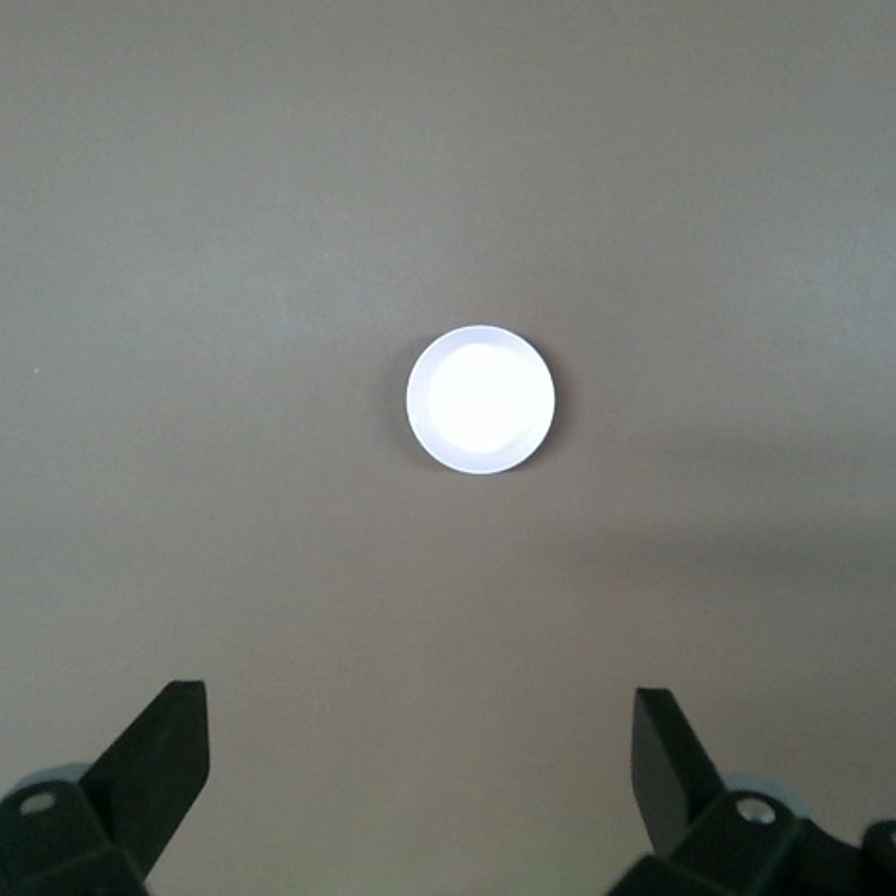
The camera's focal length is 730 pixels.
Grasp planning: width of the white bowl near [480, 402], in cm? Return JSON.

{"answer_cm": 12}

